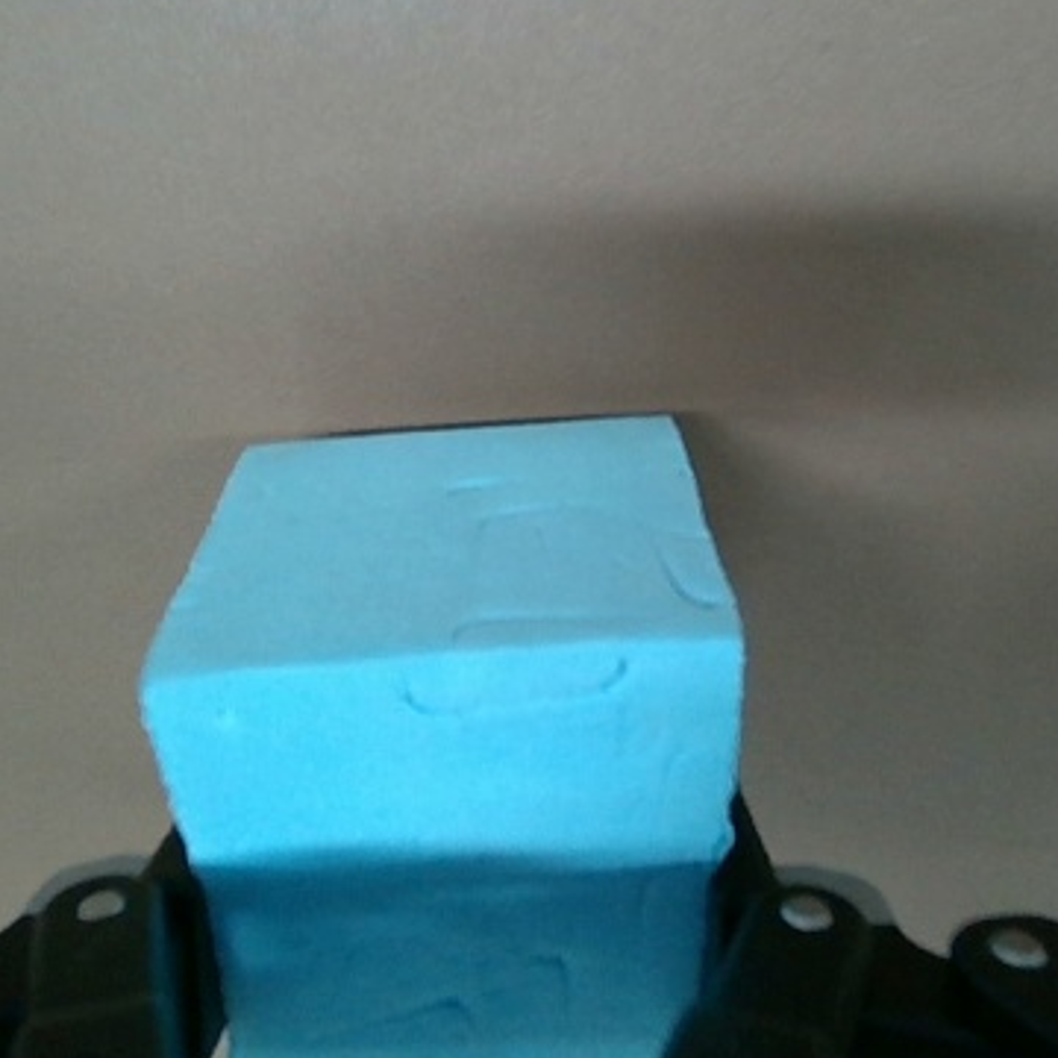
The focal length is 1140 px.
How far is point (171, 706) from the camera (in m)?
0.113
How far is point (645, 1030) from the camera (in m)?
0.127
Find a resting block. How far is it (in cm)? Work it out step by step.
Position in the image: (445, 677)
Opposite edges: (162, 775), (740, 738)
Apparent span = sqrt((740 - 162)**2 + (775 - 738)**2) = 579 px
Real span ~ 5.9 cm
Depth = focal length * real span / apparent span = 1140 * 5.9 / 579 = 11.6 cm
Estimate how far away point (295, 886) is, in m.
0.120
